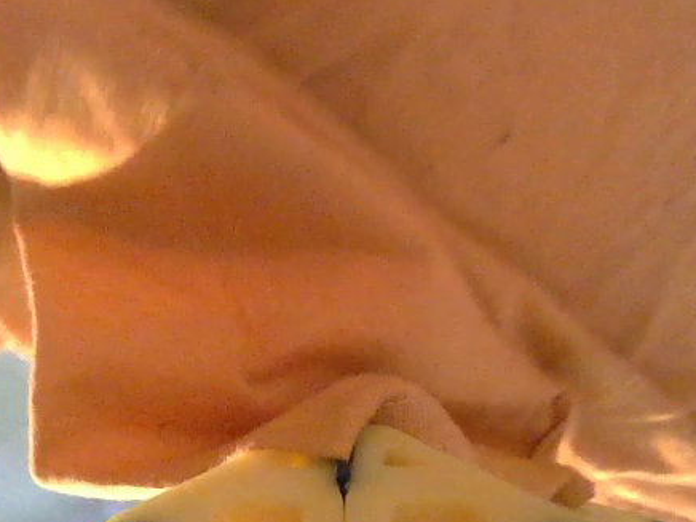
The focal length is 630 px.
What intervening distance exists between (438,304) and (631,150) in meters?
0.09

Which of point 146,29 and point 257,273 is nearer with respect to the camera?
point 146,29

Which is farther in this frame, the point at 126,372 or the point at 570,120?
the point at 570,120

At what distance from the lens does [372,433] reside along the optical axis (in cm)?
8.8

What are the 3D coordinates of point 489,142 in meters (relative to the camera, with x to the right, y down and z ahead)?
(0.040, -0.033, 0.175)

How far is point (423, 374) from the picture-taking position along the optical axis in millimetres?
168

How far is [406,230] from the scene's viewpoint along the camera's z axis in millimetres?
154

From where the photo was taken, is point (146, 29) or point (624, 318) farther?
point (624, 318)

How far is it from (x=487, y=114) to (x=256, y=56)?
6.7cm

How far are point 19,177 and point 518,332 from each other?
0.15 metres

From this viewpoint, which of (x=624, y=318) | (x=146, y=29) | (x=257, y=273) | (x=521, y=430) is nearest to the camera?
(x=146, y=29)

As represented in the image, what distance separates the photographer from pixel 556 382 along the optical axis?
21.8 cm

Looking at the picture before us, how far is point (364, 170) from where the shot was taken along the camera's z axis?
0.15 m

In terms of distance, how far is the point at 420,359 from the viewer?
0.17m

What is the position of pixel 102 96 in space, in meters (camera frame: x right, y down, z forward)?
(-0.043, -0.029, 0.107)

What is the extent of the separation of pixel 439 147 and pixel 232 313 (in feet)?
0.24

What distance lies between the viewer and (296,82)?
0.481 feet

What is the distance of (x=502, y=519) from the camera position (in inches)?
2.67

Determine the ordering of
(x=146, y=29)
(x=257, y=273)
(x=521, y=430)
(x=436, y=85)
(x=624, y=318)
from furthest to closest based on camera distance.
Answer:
(x=624, y=318), (x=521, y=430), (x=436, y=85), (x=257, y=273), (x=146, y=29)

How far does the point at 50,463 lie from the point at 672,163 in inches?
7.69

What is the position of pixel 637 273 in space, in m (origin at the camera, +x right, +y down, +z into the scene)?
(0.103, 0.004, 0.225)

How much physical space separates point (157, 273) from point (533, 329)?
5.28 inches

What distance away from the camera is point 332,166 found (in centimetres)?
13.9
